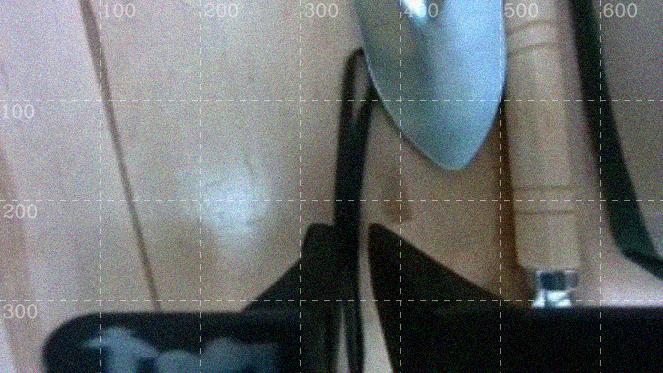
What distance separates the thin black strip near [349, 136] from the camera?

107 mm

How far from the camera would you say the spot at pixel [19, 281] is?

103 mm

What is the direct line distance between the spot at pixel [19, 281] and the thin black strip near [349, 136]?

111 mm

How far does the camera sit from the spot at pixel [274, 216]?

108 mm

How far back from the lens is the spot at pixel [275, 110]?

108 mm

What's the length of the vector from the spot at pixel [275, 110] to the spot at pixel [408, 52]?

46 mm

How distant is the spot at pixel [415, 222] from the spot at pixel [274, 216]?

46 mm

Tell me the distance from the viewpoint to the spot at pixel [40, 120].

103 mm

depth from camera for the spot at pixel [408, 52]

105 mm

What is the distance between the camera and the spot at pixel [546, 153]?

100 mm

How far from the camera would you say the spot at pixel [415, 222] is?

110 mm

